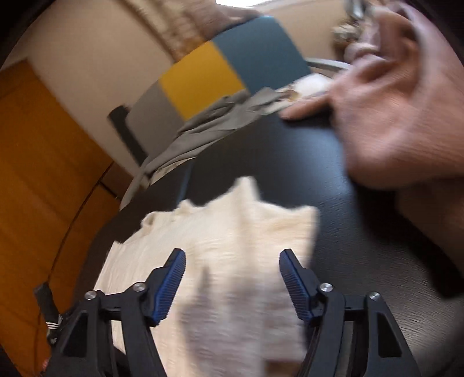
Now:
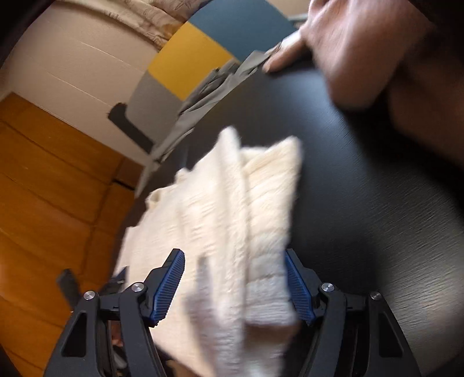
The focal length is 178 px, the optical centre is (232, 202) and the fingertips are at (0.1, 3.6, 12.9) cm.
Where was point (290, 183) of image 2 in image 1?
[309, 250]
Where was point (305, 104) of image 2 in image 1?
[318, 163]
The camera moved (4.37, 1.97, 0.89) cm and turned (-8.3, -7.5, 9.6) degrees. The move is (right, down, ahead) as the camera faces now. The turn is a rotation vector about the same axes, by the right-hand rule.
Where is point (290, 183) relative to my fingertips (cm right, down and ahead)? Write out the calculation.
In image 1: (309, 250)
Lens distortion: too large to triangulate
Depth by eye ≈ 14.6 cm
Right of the camera ≈ 5.0 cm
Down from the camera ≈ -1.6 cm
Offset = (right, down, depth) − fingertips = (5.0, -1.6, 14.6) − (0.1, 3.6, 12.9) = (4.9, -5.2, 1.7) cm
Is that point where the fingertips would close? no
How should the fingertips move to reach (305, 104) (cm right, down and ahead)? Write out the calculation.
In image 1: (318, 163)
Lens distortion: large, but it mostly cancels out here
Without the rotation = (318, 163) rotated by (8.3, 7.5, -9.6) degrees = (343, 113)
Parallax in x = 343 − 305 = 38 px
Pixels from centre = 343 − 232 = 111 px
Depth = (focal length × move right − pixels from centre × move ahead) / parallax = (178 × 4.37 − 111 × 0.89) / 38 = (777.86 − 98.79) / 38 = 679.07 / 38 = 17.9 cm
Right of the camera ≈ 9.0 cm
Down from the camera ≈ -12.0 cm
Offset = (right, down, depth) − fingertips = (9.0, -12.0, 17.9) − (0.1, 3.6, 12.9) = (8.9, -15.6, 5.0) cm
Is that point where the fingertips would close? no
